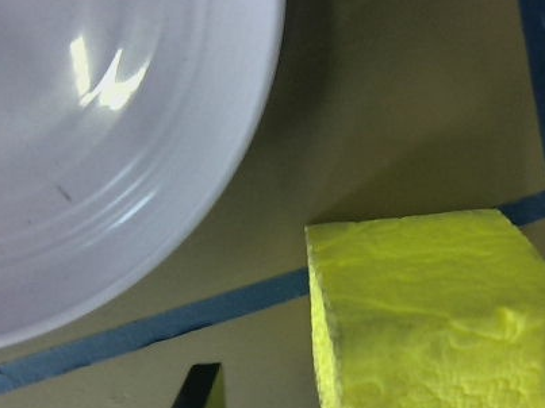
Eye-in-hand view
camera depth of the surface at <139, 237> - 170 millimetres
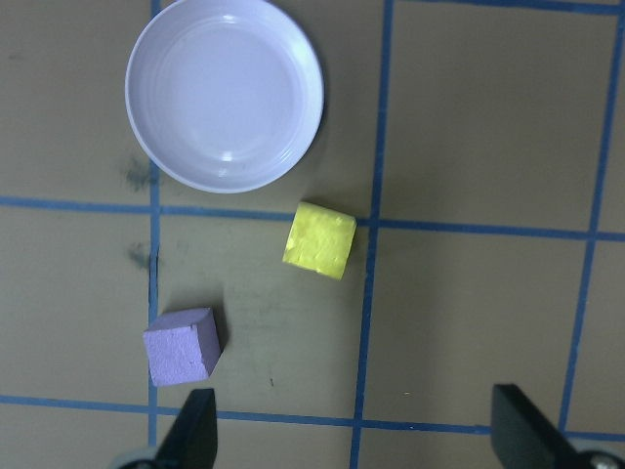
camera depth of the surface at <81, 96> - 477 millimetres
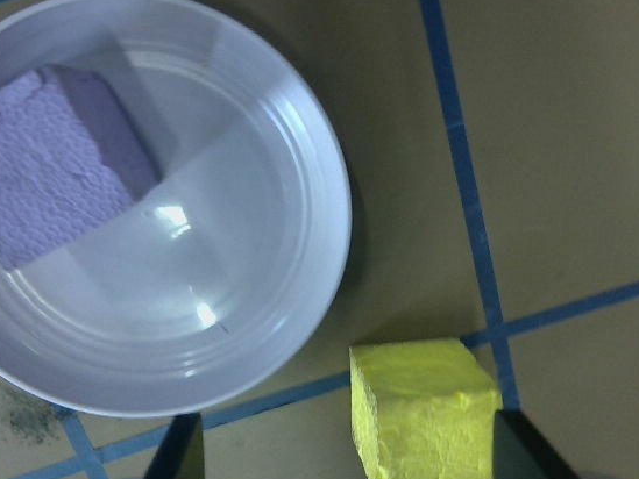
camera depth of the surface at <483, 183> - 285 millimetres
